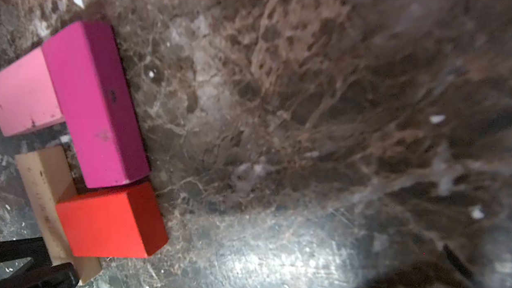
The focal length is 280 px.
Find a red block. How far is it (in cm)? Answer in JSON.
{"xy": [112, 220], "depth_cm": 12.5}
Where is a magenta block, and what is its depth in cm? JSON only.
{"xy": [82, 54], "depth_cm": 10.5}
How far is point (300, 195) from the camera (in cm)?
9.5
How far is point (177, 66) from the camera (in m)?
0.104
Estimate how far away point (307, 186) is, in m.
0.093
